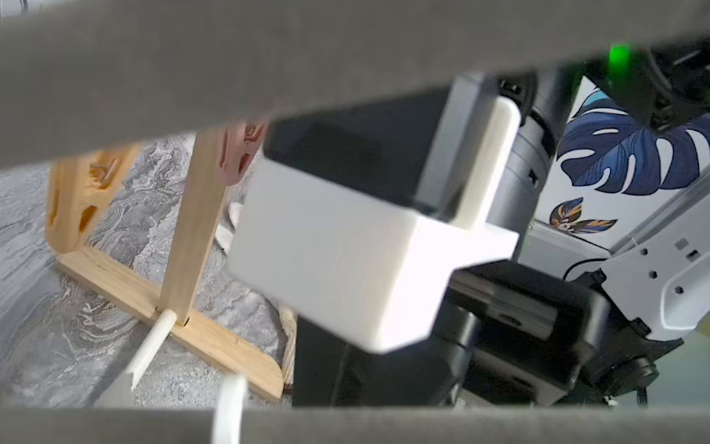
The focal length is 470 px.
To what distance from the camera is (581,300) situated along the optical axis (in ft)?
0.558

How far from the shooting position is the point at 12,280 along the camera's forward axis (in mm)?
343

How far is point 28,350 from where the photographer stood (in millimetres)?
318

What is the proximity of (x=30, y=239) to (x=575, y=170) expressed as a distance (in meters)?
0.732

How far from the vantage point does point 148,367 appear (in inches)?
14.19

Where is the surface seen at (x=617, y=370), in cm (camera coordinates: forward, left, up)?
(48.0, -22.5, -12.2)

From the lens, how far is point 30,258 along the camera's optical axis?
1.188 feet

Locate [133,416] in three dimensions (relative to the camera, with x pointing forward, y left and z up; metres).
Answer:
(0.079, 0.040, -0.033)

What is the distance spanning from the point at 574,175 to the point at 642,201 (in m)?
0.123

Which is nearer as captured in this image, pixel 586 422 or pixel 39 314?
pixel 586 422

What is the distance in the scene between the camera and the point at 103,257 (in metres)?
0.388

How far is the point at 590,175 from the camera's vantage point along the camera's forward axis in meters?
0.781

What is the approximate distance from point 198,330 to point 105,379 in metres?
0.084

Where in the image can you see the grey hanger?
[326,442]

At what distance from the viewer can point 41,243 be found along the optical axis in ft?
1.230

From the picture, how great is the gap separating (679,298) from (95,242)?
0.512 metres
